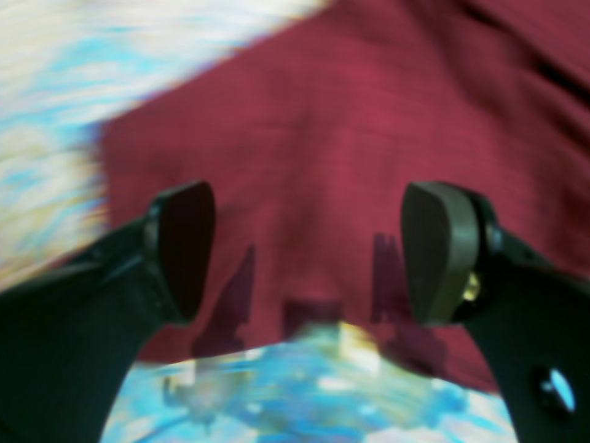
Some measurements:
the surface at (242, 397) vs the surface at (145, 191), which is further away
The surface at (145, 191), it's more distant.
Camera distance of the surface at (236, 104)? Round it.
Around 26 centimeters.
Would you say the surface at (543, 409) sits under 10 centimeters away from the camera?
yes
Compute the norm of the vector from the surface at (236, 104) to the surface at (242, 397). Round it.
It comes to 21 centimeters.
